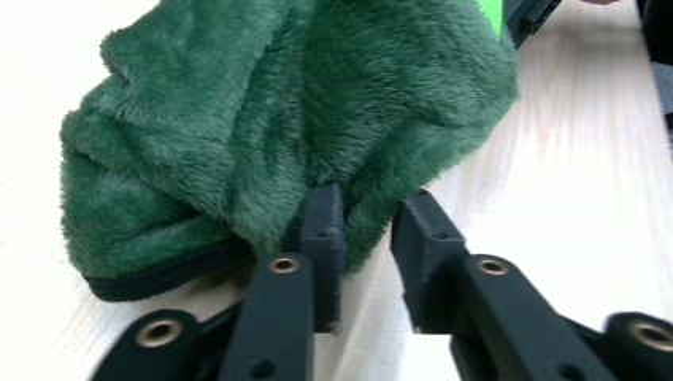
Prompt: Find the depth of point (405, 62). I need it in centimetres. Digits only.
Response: 10.5

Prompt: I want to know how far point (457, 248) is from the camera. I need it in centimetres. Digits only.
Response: 7.4

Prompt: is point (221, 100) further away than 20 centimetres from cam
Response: Nope

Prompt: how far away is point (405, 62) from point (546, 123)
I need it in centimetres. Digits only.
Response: 13.2

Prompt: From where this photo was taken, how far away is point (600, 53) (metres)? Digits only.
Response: 0.239

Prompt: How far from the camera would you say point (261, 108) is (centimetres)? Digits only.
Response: 11.2

